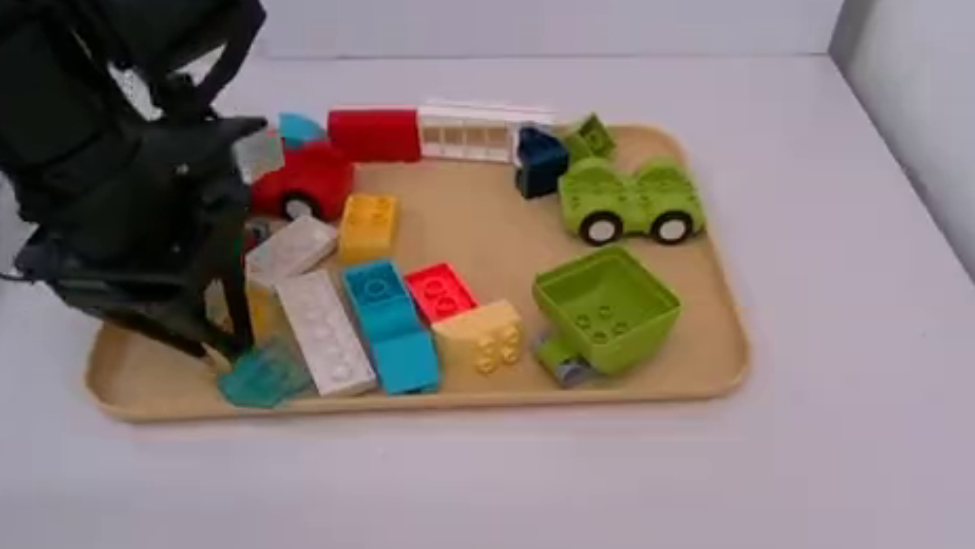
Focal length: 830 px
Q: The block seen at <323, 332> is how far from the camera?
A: 18.8 inches
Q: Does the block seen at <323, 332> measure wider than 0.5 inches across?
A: yes
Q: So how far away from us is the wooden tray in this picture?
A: 22.7 inches
